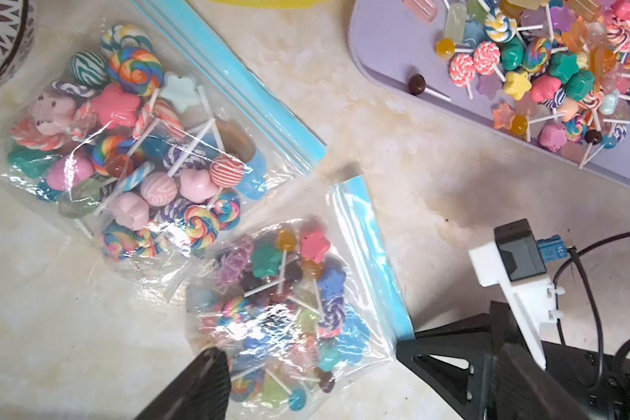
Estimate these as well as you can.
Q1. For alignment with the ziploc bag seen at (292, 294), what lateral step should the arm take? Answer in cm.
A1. left 4.6 centimetres

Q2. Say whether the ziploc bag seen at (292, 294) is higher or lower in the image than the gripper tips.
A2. higher

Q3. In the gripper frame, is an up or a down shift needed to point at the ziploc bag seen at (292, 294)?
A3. down

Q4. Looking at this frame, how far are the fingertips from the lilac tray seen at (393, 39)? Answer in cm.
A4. 22.2 centimetres

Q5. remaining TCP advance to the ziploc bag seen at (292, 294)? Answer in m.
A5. 0.129 metres

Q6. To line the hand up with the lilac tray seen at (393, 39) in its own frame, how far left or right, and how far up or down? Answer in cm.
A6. right 2.8 centimetres; up 5.4 centimetres

